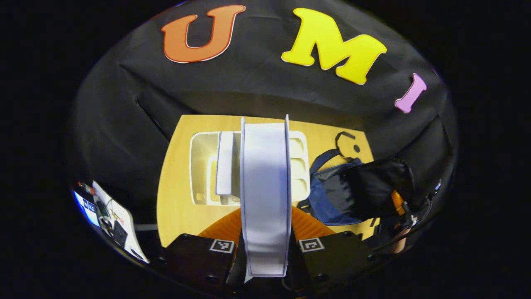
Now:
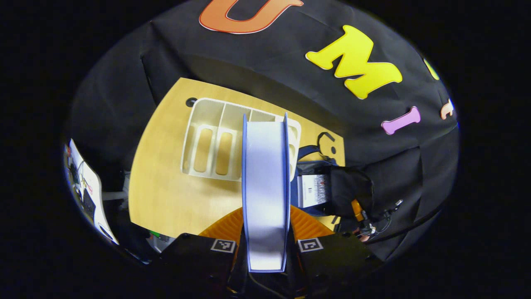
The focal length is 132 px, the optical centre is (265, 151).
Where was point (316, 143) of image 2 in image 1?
[334, 147]
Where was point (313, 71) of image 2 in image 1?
[298, 71]
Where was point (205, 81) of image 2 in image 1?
[205, 113]
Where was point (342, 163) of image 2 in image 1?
[370, 159]
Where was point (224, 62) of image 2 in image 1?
[212, 91]
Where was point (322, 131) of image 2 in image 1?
[338, 131]
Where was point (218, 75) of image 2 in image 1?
[213, 104]
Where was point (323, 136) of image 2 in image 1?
[341, 136]
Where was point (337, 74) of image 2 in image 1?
[323, 67]
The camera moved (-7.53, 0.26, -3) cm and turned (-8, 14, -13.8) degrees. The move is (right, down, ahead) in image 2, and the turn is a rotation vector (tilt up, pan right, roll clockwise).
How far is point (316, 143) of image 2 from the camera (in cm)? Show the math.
Same point in image 1: (334, 147)
Lens distortion: too large to triangulate
Estimated depth ≈ 71.9 cm
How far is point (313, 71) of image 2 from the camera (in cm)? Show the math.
Same point in image 1: (298, 71)
Lens distortion: too large to triangulate
Estimated depth ≈ 38.4 cm
